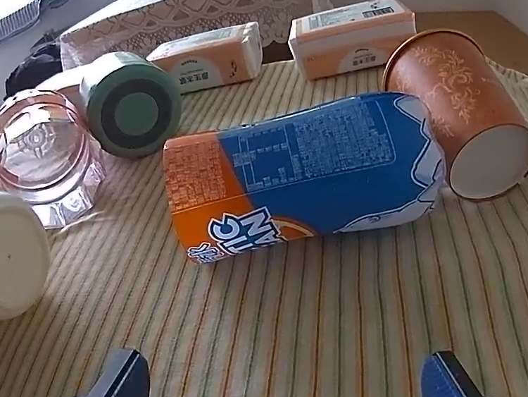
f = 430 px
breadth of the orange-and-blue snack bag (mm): 57
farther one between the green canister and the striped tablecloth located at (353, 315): green canister
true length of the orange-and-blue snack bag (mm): 122
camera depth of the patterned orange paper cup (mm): 191
